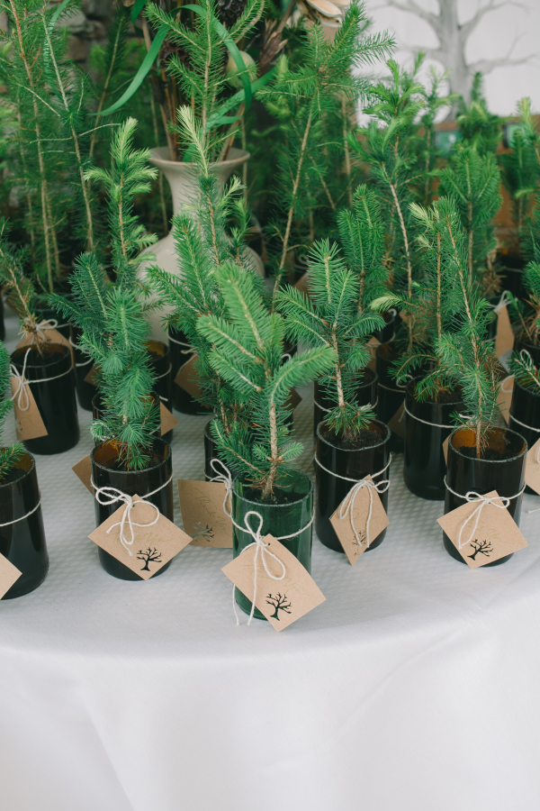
1. what length is the white string tied around bottle at pixel (253, 533)
(in cm) A rough figure will do. Just the number.
15
2. The white string tied around bottle at pixel (253, 533) width? (in cm) A rough figure will do. Just the number.
7
3. I'm about to grab the kraft paper tag at pixel (275, 591). How wide is it? (in cm) A rough figure will do. Just the number.
6
4. How much does the kraft paper tag at pixel (275, 591) measure along its longest side? (in cm) A rough figure will do. Just the number.
8
5. Which of these is bigger in the real scene: the potted plant at pixel (120, 353) or the twine knot at pixel (350, 504)?
potted plant
